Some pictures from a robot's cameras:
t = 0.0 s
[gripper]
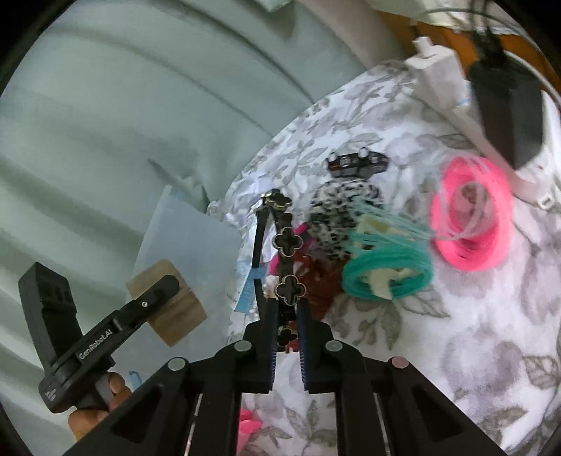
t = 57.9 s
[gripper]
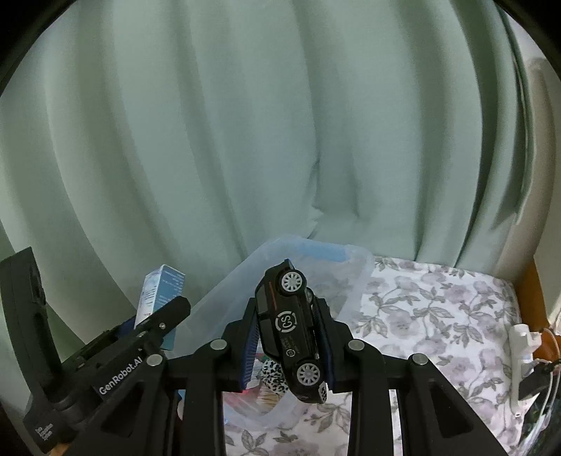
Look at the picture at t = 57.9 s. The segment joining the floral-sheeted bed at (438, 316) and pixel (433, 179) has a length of 11.0 inches.
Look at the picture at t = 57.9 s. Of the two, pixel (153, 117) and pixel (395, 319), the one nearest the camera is pixel (153, 117).
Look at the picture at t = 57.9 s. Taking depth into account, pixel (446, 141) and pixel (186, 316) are 17.5 inches apart.
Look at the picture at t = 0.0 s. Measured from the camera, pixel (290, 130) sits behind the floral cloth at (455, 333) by 11.7 inches.
